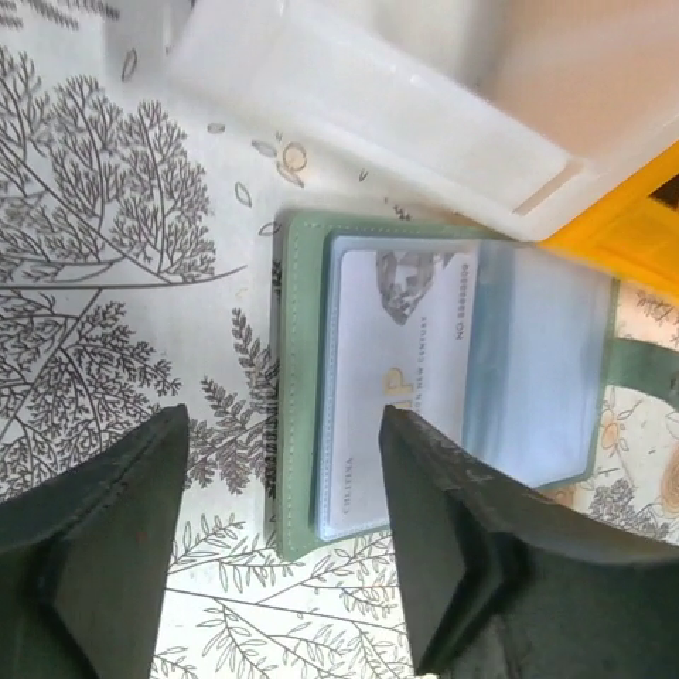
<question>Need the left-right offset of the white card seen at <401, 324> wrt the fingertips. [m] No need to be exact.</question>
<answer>0.03 right</answer>
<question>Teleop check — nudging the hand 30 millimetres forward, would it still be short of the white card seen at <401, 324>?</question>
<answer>yes</answer>
